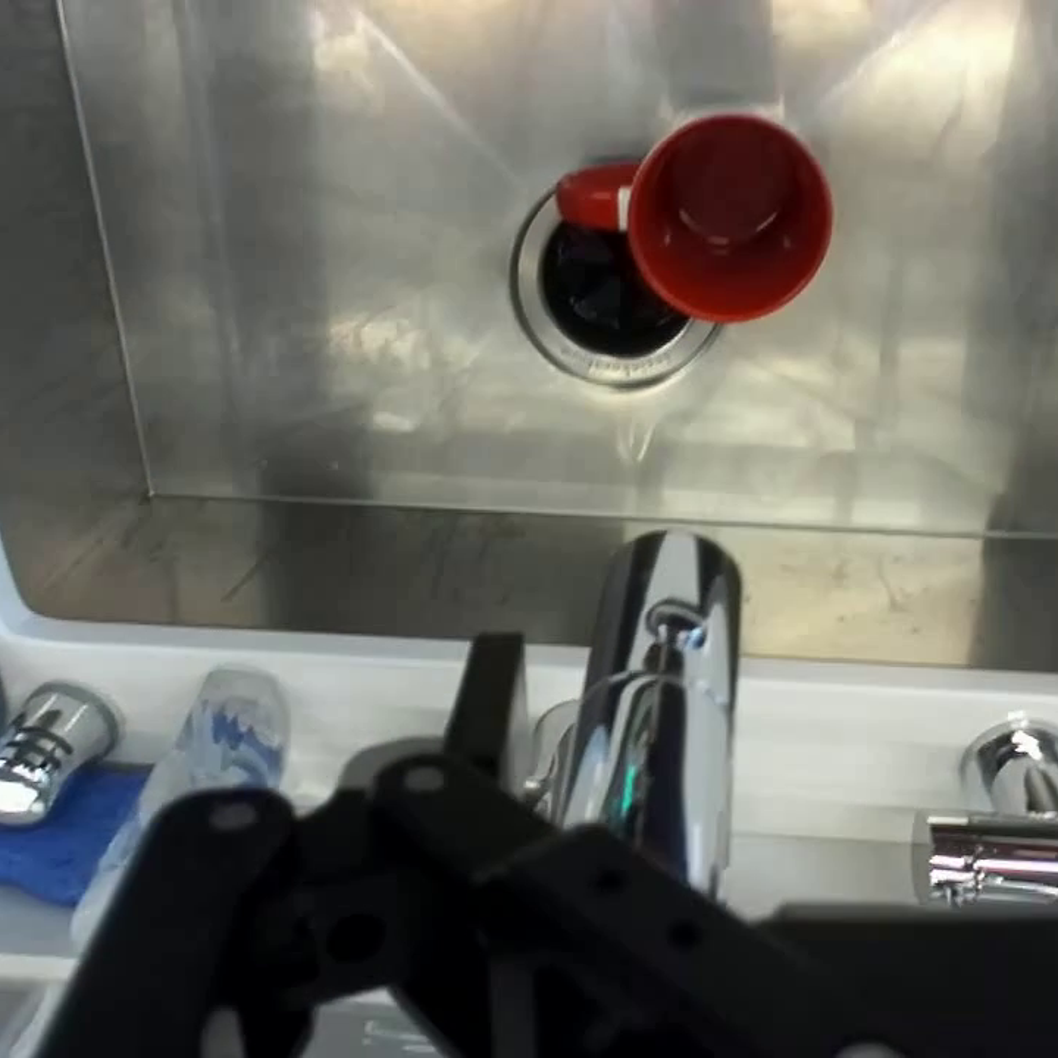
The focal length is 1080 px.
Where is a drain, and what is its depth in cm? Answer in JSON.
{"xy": [612, 332], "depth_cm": 60.6}
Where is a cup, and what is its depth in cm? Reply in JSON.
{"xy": [716, 203], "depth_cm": 54.7}
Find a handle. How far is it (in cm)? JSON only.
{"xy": [591, 193], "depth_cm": 47.9}
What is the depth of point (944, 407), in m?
0.618
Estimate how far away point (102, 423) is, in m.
0.600
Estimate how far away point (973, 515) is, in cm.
64.7
